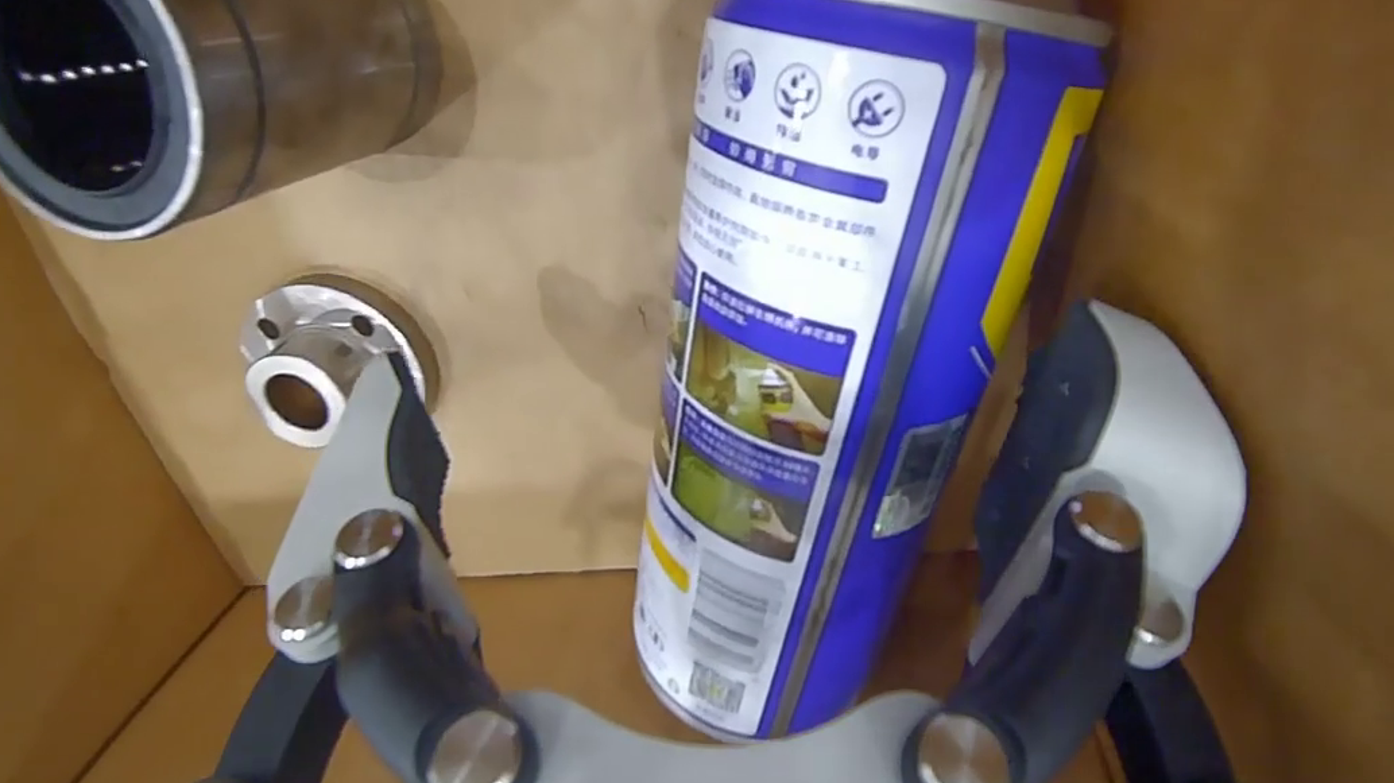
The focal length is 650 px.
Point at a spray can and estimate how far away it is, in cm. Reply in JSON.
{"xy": [898, 70], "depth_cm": 8.4}
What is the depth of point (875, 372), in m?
0.10
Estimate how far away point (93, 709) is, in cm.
18.7
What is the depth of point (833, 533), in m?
0.12
